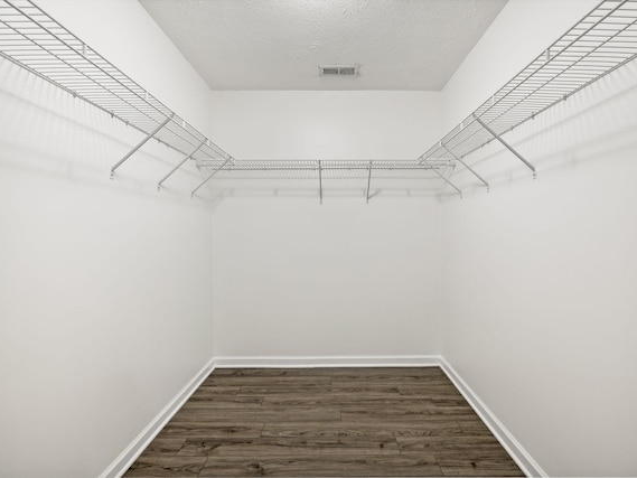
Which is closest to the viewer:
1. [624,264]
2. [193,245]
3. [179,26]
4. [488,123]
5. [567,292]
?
[624,264]

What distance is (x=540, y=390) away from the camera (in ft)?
5.17

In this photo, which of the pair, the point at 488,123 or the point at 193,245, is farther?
the point at 193,245

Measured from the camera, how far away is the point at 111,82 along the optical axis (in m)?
1.52

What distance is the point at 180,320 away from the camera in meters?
2.50

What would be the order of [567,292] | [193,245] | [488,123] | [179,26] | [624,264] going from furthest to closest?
[193,245] → [179,26] → [488,123] → [567,292] → [624,264]

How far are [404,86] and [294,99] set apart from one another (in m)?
1.01

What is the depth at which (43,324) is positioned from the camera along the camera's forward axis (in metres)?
1.32

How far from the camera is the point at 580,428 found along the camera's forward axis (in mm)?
1316

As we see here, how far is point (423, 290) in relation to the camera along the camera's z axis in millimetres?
3066

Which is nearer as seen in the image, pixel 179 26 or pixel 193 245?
pixel 179 26

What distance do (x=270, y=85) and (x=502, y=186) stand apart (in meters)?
2.13

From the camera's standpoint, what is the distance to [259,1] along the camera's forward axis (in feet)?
6.29

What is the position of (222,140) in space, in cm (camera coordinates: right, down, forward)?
(-89, -92, 311)

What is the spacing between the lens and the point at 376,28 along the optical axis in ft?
7.00

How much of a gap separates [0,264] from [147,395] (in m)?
1.24

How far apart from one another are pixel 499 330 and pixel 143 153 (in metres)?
2.41

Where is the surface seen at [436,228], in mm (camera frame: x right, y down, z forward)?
(1112, -95, 3060)

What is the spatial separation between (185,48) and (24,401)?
230 centimetres

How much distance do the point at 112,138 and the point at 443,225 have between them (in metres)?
2.56

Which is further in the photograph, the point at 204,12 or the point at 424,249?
the point at 424,249

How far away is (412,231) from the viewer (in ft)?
10.0

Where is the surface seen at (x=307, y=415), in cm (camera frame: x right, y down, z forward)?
(-7, 120, 225)
